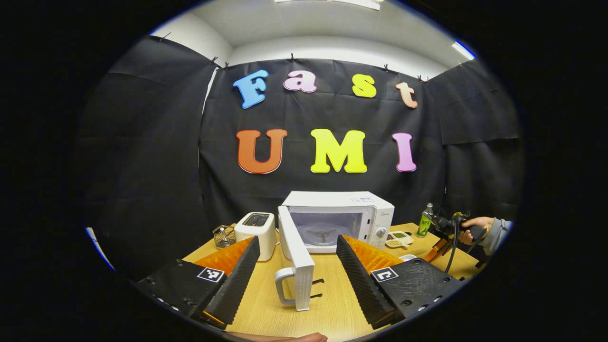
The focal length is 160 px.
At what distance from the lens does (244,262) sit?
0.299 feet

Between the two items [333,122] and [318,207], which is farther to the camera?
[333,122]

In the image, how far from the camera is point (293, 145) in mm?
851

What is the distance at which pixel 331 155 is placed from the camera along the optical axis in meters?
0.858

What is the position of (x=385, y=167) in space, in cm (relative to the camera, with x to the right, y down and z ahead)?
(51.4, -3.8, 83.7)

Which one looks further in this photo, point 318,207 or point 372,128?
point 372,128

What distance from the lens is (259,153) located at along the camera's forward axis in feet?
2.767

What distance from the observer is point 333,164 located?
33.81 inches

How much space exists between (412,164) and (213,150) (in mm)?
1289

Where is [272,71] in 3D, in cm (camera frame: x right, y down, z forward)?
(-20.7, -81.0, 82.4)

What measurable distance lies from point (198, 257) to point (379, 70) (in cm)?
170.5

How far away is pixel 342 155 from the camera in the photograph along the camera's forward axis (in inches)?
33.79

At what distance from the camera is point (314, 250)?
487 millimetres

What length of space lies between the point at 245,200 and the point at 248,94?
77.0cm

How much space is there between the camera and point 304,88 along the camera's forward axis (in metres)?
0.841

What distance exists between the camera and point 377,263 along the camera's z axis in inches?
3.15

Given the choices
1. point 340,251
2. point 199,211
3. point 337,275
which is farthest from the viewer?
point 199,211

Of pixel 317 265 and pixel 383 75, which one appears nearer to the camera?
pixel 317 265

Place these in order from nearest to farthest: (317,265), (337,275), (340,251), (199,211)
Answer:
(340,251) → (337,275) → (317,265) → (199,211)

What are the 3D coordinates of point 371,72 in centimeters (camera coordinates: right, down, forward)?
(53.5, -88.6, 83.5)

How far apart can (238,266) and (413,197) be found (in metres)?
1.103

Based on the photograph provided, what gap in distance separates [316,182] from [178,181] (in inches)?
31.27

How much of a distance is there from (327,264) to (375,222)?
0.231 meters
